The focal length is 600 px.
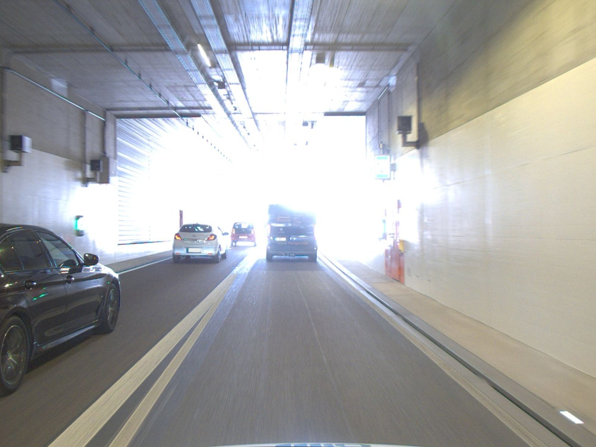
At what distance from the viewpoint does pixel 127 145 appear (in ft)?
73.0

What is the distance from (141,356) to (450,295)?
6.11 m

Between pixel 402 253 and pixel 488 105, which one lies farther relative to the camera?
pixel 402 253

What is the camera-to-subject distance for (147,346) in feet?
24.2

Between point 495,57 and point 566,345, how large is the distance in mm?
4018

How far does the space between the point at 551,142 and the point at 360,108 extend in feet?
45.4

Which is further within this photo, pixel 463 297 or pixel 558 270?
pixel 463 297

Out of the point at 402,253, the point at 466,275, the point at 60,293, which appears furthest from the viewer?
the point at 402,253

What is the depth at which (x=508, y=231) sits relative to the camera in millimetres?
8180

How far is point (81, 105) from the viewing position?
17427 millimetres

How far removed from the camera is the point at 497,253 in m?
8.61

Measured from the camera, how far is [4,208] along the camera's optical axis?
12666 mm

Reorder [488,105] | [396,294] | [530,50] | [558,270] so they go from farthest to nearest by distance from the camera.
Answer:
[396,294]
[488,105]
[530,50]
[558,270]

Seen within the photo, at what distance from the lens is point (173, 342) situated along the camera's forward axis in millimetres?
7641

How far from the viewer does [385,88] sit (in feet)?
56.1

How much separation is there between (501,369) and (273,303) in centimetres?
555

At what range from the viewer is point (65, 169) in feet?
52.9

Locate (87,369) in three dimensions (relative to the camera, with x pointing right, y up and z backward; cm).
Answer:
(-219, -145, -625)

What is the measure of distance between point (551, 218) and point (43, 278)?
556 centimetres

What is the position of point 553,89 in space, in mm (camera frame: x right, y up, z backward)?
(2893, 1440, -6837)

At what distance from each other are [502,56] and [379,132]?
9.83 metres

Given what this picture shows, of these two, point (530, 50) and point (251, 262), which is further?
point (251, 262)

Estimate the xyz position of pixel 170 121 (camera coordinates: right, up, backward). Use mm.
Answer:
(-4637, 3513, -21760)
